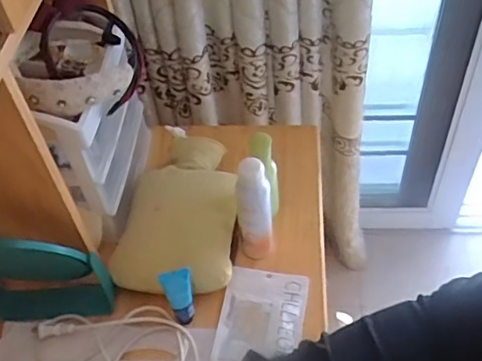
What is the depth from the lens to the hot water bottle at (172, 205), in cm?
79.1
